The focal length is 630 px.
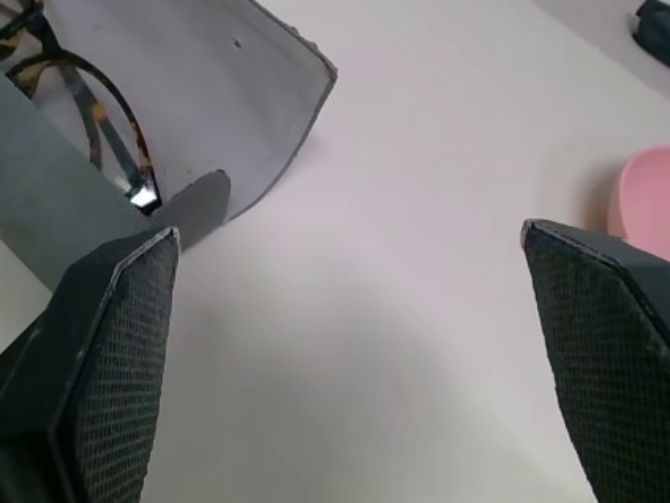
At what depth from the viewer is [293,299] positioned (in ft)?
0.616

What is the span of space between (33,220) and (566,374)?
125 mm

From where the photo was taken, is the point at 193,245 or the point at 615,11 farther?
the point at 615,11

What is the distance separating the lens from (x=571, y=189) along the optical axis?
0.973 feet

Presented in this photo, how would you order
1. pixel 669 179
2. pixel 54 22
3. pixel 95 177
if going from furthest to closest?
1. pixel 669 179
2. pixel 54 22
3. pixel 95 177

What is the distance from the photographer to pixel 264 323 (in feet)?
0.583

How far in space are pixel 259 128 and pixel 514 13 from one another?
0.952 feet

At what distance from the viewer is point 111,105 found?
0.652ft

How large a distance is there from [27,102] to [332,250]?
4.02 inches

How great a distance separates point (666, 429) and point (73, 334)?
0.206 ft

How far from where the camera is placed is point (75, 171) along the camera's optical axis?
0.487 feet

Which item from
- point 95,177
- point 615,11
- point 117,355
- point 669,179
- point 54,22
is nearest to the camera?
point 117,355

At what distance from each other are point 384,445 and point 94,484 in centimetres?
11.6

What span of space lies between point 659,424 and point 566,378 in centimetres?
2.2

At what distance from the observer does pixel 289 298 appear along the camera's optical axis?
0.615 ft

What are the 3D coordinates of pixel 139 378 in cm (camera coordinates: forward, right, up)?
(7.9, -2.5, -1.6)

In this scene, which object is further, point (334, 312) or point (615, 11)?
point (615, 11)

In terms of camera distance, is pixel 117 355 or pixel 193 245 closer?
pixel 117 355

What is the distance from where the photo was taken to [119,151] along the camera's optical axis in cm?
19.1

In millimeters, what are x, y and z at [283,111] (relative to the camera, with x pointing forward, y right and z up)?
(202, -17, 46)

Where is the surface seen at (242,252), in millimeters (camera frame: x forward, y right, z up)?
(190, -28, 0)

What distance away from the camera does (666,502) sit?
0.068m

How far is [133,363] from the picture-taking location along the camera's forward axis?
0.077m
